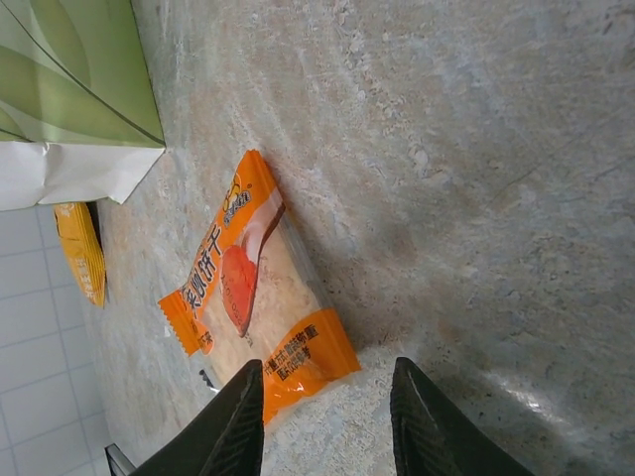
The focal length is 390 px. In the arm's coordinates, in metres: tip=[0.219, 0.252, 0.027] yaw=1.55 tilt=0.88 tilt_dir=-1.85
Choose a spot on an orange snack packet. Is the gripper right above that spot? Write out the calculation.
Orange snack packet: pixel (252, 301)
Spot straight below the gripper: (349, 370)
Offset right in the picture ≈ -0.037 m
Offset up in the picture ≈ 0.008 m
Picture right, in the arm's axes = (cos(yaw), sin(yaw)) = (cos(1.55), sin(1.55)) = (0.021, 1.000)
Picture up, in the arm's axes = (-sin(yaw), cos(yaw)) = (-1.000, 0.021)
Move = offset right × picture right + offset up × picture up = -0.037 × (0.021, 1.000) + 0.008 × (-1.000, 0.021) = (-0.009, -0.037) m
Goal = tip + move = (0.219, 0.252) + (-0.009, -0.037) = (0.210, 0.215) m
Distance to move = √((-0.009)² + (-0.037)²) = 0.038 m
Lined up (within 0.02 m)? 0.038 ≥ 0.02, so no
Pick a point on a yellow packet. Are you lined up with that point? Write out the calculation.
Yellow packet: pixel (75, 230)
Spot straight below the gripper: (349, 370)
Offset right in the picture ≈ -0.344 m
Offset up in the picture ≈ -0.022 m (measured in the arm's xy plane; from this camera angle, the point appears above the landing spot)
Picture right, in the arm's axes = (cos(yaw), sin(yaw)) = (cos(1.55), sin(1.55)) = (0.021, 1.000)
Picture up, in the arm's axes = (-sin(yaw), cos(yaw)) = (-1.000, 0.021)
Move = offset right × picture right + offset up × picture up = -0.344 × (0.021, 1.000) + (-0.022) × (-1.000, 0.021) = (0.015, -0.344) m
Goal = tip + move = (0.219, 0.252) + (0.015, -0.344) = (0.234, -0.092) m
Distance to move = √(0.015² + (-0.344)²) = 0.344 m
Lined up (within 0.02 m)? 0.344 ≥ 0.02, so no
